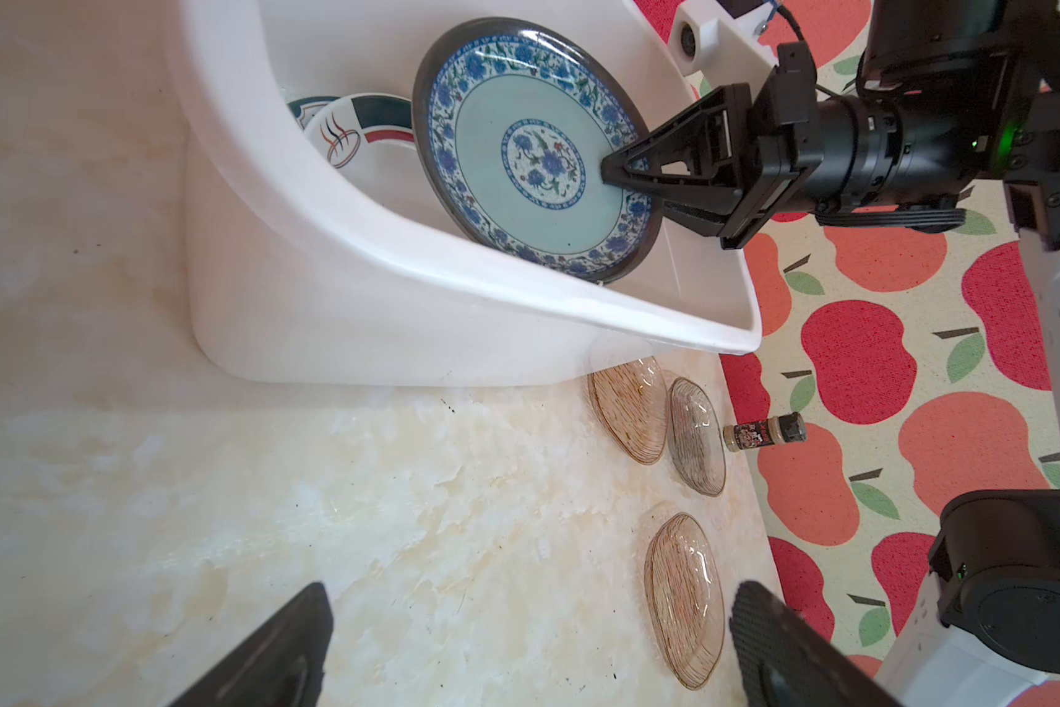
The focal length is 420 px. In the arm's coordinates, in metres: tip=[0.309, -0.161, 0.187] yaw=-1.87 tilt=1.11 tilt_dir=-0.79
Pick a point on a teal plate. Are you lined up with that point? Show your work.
Teal plate: at (528, 147)
Where the gripper would land if lowered vertically: (289, 590)
Error right in the picture ≈ 0.040 m
Error up in the picture ≈ 0.210 m
Picture right, in the arm's axes = (cos(yaw), sin(yaw)) = (cos(-1.87), sin(-1.87)) = (-0.295, -0.956)
Picture up, in the arm's axes = (-sin(yaw), cos(yaw)) = (0.956, -0.295)
Move = error right * picture right + error up * picture up = 0.040 * (-0.295, -0.956) + 0.210 * (0.956, -0.295) = (0.189, -0.100) m
New position = tip + move = (0.309, -0.161) + (0.189, -0.100) = (0.498, -0.261) m
Distance to move = sqrt(0.189^2 + (-0.100)^2) = 0.214 m
Lined up (within 0.02 m)? 0.214 >= 0.02, so no
